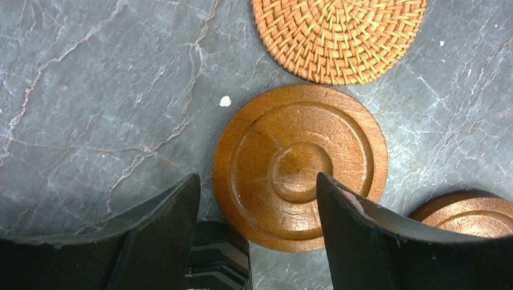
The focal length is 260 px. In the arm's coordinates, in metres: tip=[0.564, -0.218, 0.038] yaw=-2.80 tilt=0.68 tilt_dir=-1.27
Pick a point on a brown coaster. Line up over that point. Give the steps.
Brown coaster: at (299, 166)
Going straight down, the gripper lands at: (256, 171)
Offset right in the image: about 0.027 m
Offset up in the image: about 0.002 m
Image right, in the arm's axes = (cos(yaw), sin(yaw)) = (cos(-2.80), sin(-2.80)) = (-0.942, -0.335)
Image up, in the arm's axes = (-sin(yaw), cos(yaw)) = (0.335, -0.942)
Move = offset right * image right + offset up * image up = 0.027 * (-0.942, -0.335) + 0.002 * (0.335, -0.942) = (-0.025, -0.011) m
New position = tip + move = (0.564, -0.218) + (-0.025, -0.011) = (0.539, -0.229) m
Distance to move = sqrt((-0.025)^2 + (-0.011)^2) = 0.027 m
Lined up to begin with (within 0.02 m)? 0.027 >= 0.02, so no
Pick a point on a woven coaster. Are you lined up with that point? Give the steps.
Woven coaster: at (338, 35)
Going straight down, the gripper lands at: (256, 171)
Offset right in the image: about 0.046 m
Offset up in the image: about 0.079 m
Image right, in the arm's axes = (cos(yaw), sin(yaw)) = (cos(-2.80), sin(-2.80)) = (-0.942, -0.335)
Image up, in the arm's axes = (-sin(yaw), cos(yaw)) = (0.335, -0.942)
Move = offset right * image right + offset up * image up = 0.046 * (-0.942, -0.335) + 0.079 * (0.335, -0.942) = (-0.017, -0.090) m
New position = tip + move = (0.564, -0.218) + (-0.017, -0.090) = (0.547, -0.308) m
Distance to move = sqrt((-0.017)^2 + (-0.090)^2) = 0.092 m
Lined up (within 0.02 m)? 0.092 >= 0.02, so no
